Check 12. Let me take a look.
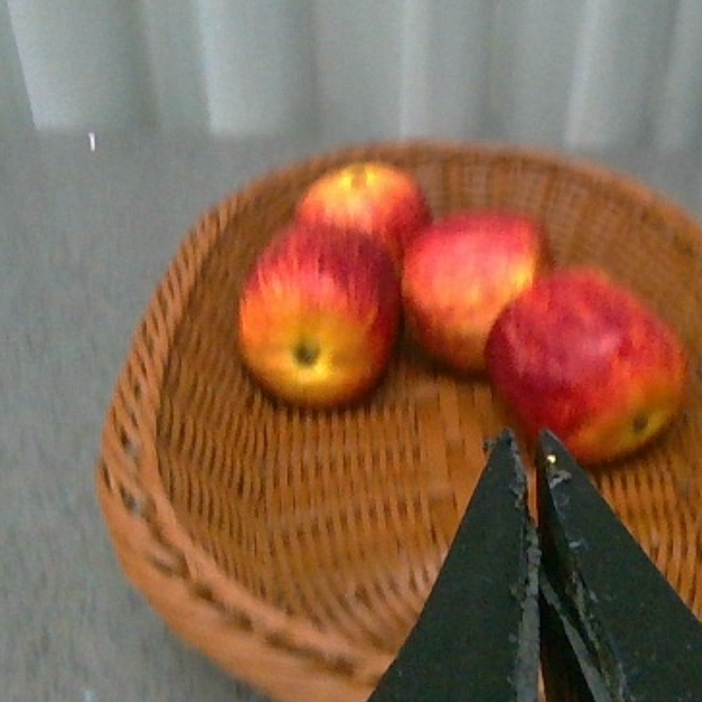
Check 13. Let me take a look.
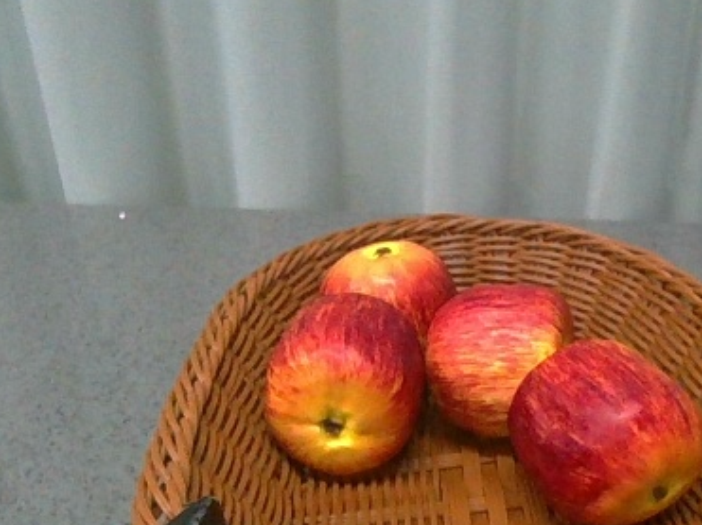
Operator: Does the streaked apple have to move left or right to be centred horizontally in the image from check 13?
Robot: left
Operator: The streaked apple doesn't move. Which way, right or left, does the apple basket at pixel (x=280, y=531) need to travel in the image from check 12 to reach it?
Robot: right
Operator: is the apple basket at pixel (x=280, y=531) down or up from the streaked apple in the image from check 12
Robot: down
